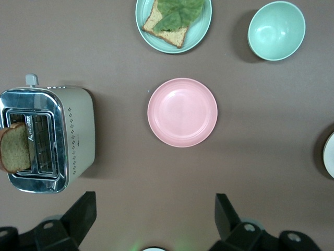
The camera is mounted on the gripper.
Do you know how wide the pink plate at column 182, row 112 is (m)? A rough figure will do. Approx. 0.20 m
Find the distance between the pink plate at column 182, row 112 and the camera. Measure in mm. Approx. 598 mm
